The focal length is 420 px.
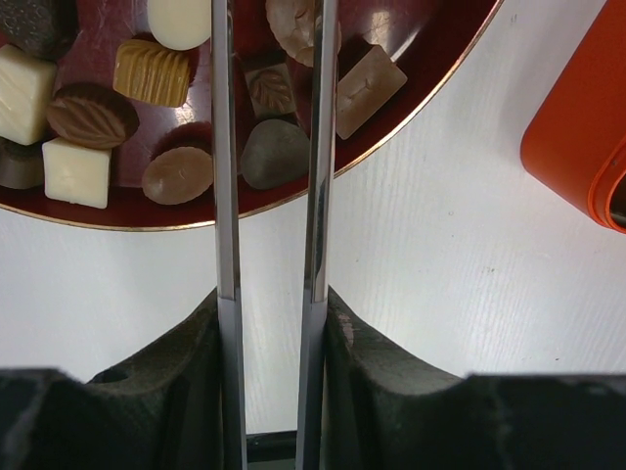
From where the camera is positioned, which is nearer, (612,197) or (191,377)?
(191,377)

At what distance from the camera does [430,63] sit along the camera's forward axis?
0.575 feet

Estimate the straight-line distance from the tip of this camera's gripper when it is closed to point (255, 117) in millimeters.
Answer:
76

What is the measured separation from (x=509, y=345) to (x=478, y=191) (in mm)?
132

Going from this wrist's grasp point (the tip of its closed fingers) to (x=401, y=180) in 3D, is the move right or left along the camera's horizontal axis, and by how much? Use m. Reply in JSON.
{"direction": "right", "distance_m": 0.059}

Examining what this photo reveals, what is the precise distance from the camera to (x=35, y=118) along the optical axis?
16.6 cm

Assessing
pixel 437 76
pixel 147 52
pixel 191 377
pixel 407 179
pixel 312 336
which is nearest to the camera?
pixel 191 377

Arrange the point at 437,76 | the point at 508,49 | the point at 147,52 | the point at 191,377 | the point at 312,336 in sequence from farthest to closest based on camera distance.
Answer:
the point at 508,49 > the point at 437,76 > the point at 147,52 > the point at 312,336 > the point at 191,377

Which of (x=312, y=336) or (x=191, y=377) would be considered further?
(x=312, y=336)

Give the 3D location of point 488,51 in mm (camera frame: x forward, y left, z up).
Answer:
(196, -78, 82)

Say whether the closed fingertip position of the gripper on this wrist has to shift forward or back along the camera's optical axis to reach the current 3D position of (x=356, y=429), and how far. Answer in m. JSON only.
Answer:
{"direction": "back", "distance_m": 0.090}

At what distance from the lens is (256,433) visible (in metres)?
0.327

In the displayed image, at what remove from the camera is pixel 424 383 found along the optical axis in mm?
66

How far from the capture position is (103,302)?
0.243 meters

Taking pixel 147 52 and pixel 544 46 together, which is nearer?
pixel 147 52

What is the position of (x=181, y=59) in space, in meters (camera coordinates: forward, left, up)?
(0.159, 0.051, 0.068)

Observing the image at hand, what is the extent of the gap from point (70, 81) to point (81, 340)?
16.2 cm

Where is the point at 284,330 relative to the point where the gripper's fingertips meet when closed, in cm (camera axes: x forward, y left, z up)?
(12.4, 0.5, -4.2)

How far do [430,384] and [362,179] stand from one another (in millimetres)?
166

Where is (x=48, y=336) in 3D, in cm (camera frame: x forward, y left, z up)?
(25.0, 16.6, -6.3)

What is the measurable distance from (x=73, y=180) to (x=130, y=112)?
0.039 meters

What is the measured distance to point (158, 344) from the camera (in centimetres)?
8.9

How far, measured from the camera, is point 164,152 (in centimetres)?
17.9

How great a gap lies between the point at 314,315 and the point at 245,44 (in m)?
0.122

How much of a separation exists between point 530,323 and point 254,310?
18.6cm

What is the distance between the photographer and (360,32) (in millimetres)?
178

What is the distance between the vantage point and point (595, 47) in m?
0.190
